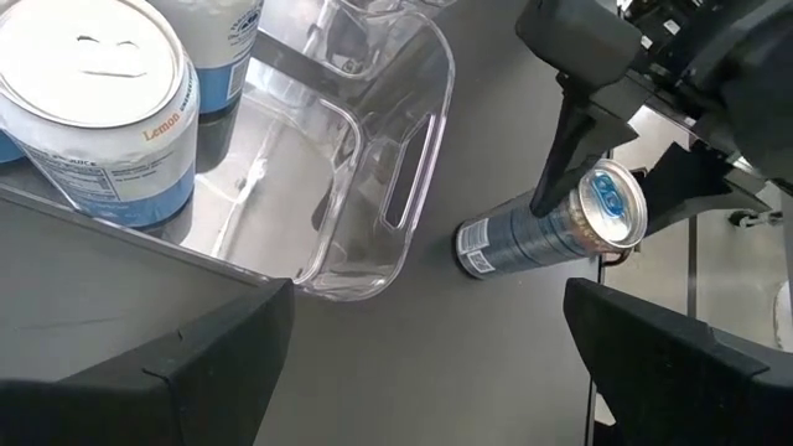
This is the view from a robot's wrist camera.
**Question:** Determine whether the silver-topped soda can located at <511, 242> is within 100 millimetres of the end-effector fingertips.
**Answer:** Nope

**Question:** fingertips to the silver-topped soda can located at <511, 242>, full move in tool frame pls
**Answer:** Right by 67 millimetres, down by 51 millimetres, forward by 165 millimetres

